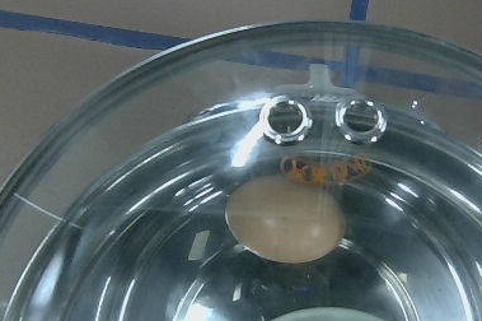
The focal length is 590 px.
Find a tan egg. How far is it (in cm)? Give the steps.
Pixel: (288, 221)
Edges: (228, 203), (341, 238)
Span in pixels = sqrt((341 - 228)^2 + (238 - 203)^2) = 118 px
True span: about 5.8 cm
Distance from the camera = focal length * true span / span in pixels = 590 * 5.8 / 118 = 29.0 cm
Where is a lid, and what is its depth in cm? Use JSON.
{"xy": [463, 178], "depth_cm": 24.0}
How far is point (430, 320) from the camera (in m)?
0.285
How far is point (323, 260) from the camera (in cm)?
28.9
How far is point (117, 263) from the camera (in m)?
0.241
